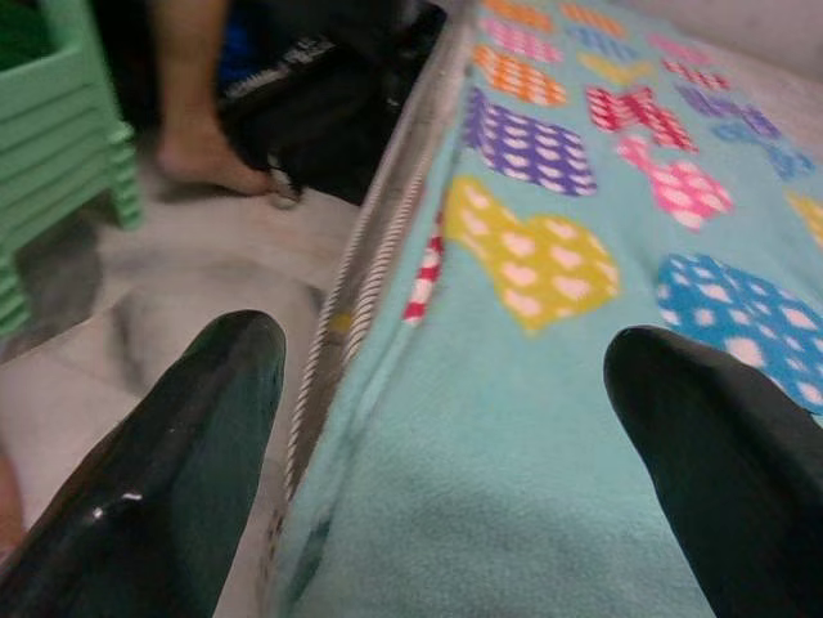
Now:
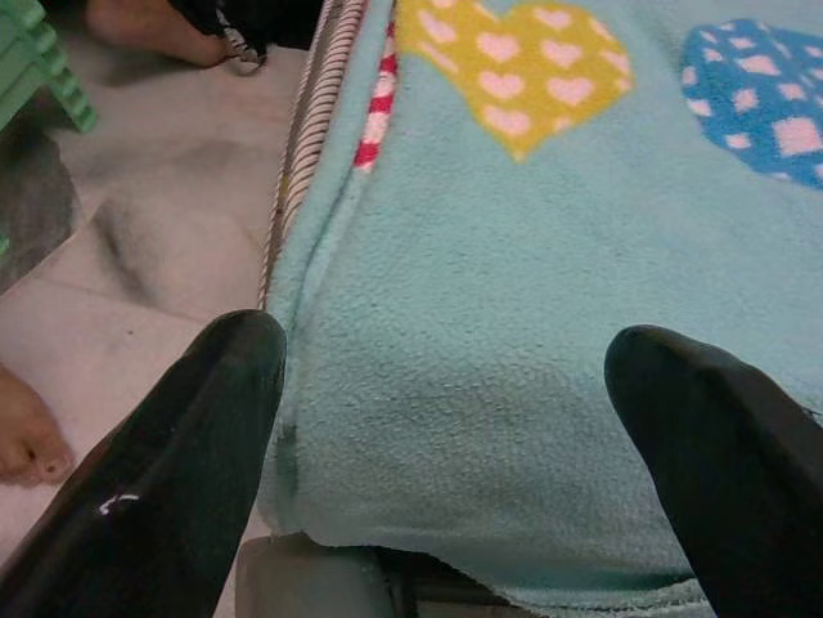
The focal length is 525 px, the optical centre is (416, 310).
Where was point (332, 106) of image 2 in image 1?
[387, 268]
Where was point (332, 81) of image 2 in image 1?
[389, 249]
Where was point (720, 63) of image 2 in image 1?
[686, 286]
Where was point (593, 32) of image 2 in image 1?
[591, 246]
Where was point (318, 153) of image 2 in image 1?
[373, 303]
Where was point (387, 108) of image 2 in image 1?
[431, 278]
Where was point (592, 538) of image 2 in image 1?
out of view
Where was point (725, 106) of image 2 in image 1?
[690, 319]
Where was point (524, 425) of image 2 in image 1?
[517, 551]
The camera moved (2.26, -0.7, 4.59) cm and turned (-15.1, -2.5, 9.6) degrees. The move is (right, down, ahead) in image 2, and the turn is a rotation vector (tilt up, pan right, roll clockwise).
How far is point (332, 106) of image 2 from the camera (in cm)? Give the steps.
Match in image 1: (387, 268)
Lens distortion: small
With the camera's turn undone = (387, 268) rotated by (15.1, 2.5, -9.6) degrees = (390, 127)
Parallax in x = 390 - 332 = 58 px
Pixels from centre = 390 - 416 = -26 px
Depth = (focal length · move right - pixels from centre · move ahead) / parallax = (525 · 2.26 - (-26) · 4.59) / 58 = (1186.5 - (-119.34)) / 58 = 1305.84 / 58 = 22.5 cm
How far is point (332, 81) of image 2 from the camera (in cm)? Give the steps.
Match in image 1: (389, 249)
Lens distortion: small
With the camera's turn undone = (389, 249) rotated by (15.1, 2.5, -9.6) degrees = (388, 106)
Parallax in x = 388 - 332 = 56 px
Pixels from centre = 388 - 416 = -28 px
Depth = (focal length · move right - pixels from centre · move ahead) / parallax = (525 · 2.26 - (-28) · 4.59) / 56 = (1186.5 - (-128.52)) / 56 = 1315.02 / 56 = 23.5 cm
